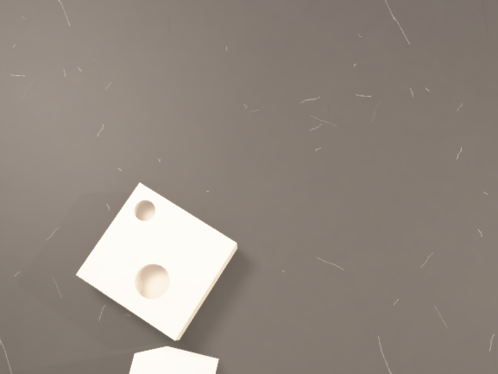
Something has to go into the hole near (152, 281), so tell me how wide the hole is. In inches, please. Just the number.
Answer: 1.0
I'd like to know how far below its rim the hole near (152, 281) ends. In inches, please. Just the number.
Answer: 0.4
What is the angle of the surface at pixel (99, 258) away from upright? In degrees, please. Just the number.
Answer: 90
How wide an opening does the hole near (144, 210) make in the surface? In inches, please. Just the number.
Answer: 0.7
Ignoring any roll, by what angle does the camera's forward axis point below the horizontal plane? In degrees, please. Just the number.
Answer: 75
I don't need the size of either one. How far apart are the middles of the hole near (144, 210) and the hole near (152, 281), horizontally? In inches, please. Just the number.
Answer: 2.2
